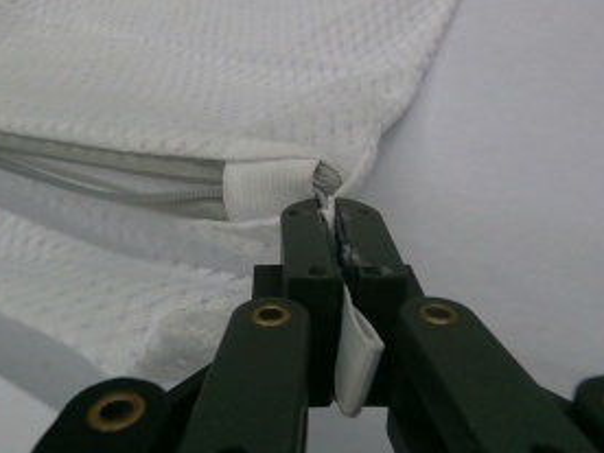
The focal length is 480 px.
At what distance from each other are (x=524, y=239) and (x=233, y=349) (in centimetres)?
11.7

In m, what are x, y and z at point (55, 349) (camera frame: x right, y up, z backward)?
(-0.072, -0.036, -0.138)

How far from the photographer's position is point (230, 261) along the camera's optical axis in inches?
6.20

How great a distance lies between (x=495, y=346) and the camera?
0.216 feet

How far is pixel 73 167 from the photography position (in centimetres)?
18.5

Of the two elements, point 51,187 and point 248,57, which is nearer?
point 51,187

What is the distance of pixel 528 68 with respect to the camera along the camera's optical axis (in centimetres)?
20.0

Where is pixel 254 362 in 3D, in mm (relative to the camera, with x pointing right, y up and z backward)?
(-6, -18, -63)

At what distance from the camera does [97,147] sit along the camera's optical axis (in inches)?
7.12

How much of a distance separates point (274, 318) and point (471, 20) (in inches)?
8.10

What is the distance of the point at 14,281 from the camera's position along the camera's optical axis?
0.534ft

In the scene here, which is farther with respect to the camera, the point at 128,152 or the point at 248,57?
the point at 248,57

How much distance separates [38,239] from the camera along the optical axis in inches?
6.81

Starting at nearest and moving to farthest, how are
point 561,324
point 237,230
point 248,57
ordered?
point 561,324 → point 237,230 → point 248,57

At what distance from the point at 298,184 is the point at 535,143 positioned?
0.300 feet

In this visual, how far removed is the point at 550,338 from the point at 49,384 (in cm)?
13.9

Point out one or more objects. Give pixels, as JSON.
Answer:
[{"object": "mesh bag", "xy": [165, 62]}]

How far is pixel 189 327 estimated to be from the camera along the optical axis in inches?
5.43
